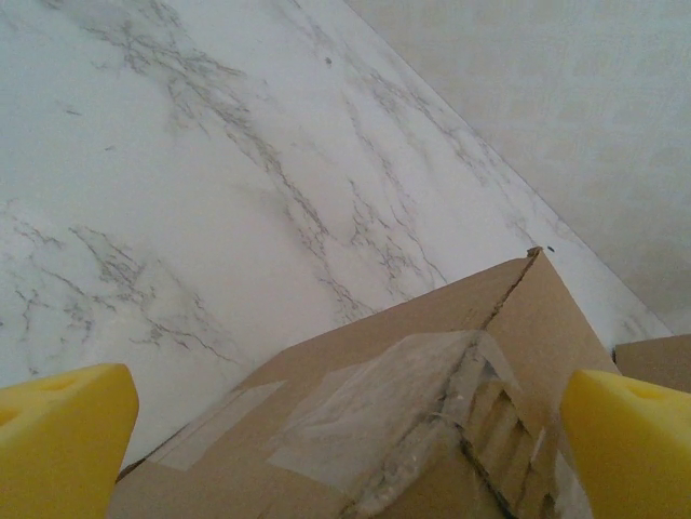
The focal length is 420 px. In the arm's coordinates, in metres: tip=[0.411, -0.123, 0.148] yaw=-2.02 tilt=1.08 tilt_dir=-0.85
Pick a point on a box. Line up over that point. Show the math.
Box: pixel (221, 467)
Where the gripper would land: (348, 389)
Offset right in the image ≈ -0.011 m
Offset up in the image ≈ -0.018 m
Image right, in the arm's axes = (cos(yaw), sin(yaw)) = (cos(-2.02), sin(-2.02)) = (-0.434, -0.901)
Image up, in the arm's axes = (-sin(yaw), cos(yaw)) = (0.901, -0.434)
Move = offset right × image right + offset up × image up = -0.011 × (-0.434, -0.901) + (-0.018) × (0.901, -0.434) = (-0.011, 0.018) m
Goal = tip + move = (0.411, -0.123) + (-0.011, 0.018) = (0.400, -0.105) m
Distance to move = √((-0.011)² + 0.018²) = 0.021 m
Lined up before the move (within 0.02 m)? 0.021 ≥ 0.02, so no
